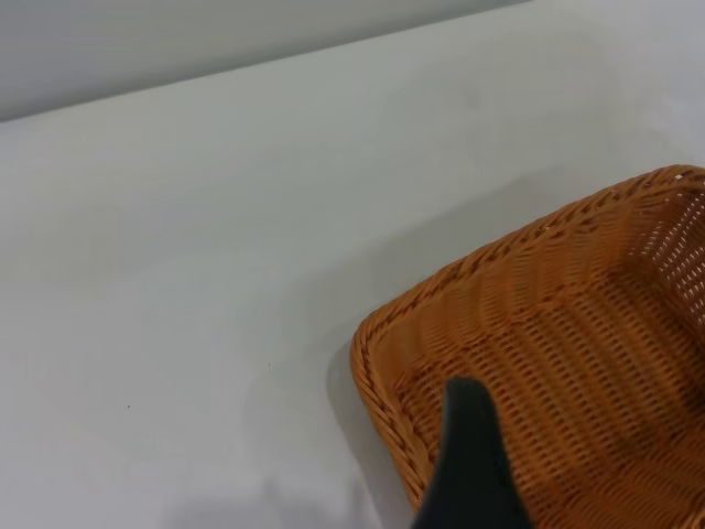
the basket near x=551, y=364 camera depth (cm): 50.0
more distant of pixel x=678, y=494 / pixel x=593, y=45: pixel x=593, y=45
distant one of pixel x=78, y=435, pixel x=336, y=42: pixel x=336, y=42
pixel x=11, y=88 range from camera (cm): 53.8
